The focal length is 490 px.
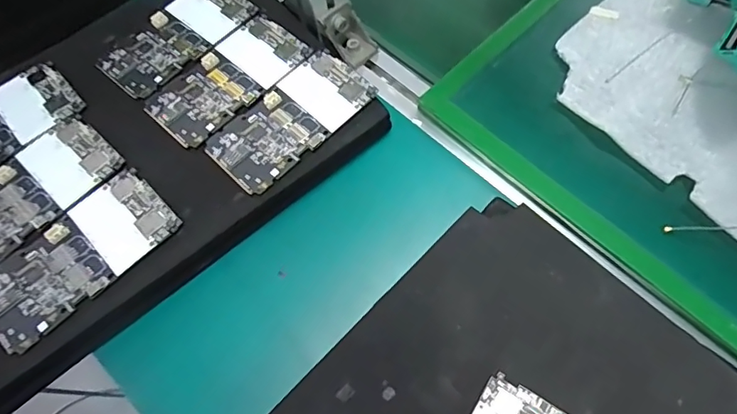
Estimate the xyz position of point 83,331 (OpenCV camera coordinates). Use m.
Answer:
(-0.187, 0.082, 0.341)

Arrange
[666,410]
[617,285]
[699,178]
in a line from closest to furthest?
[666,410] < [617,285] < [699,178]

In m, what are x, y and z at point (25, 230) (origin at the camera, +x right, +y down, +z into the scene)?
(-0.241, 0.016, 0.366)

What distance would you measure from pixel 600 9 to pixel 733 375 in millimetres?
321

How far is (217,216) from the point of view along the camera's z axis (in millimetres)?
364

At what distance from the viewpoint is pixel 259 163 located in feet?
1.244

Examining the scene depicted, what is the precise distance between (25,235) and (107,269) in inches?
2.68

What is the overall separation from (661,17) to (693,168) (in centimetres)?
15.7

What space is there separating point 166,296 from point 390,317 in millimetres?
169

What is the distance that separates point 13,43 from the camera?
0.472 meters

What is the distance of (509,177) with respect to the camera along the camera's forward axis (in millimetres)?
396

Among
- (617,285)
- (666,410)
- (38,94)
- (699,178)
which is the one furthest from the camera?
(38,94)

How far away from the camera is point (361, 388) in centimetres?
31.6

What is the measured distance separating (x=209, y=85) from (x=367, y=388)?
268mm

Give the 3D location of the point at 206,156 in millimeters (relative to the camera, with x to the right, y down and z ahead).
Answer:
(-123, -39, 385)

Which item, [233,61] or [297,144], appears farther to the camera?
[233,61]

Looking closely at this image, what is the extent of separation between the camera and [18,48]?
48.0 cm

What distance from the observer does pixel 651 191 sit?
367mm

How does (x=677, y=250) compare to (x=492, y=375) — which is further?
(x=677, y=250)

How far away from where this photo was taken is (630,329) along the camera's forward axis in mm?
315

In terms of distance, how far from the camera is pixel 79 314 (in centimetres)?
34.4

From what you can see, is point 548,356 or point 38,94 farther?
point 38,94

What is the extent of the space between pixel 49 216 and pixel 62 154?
51 mm
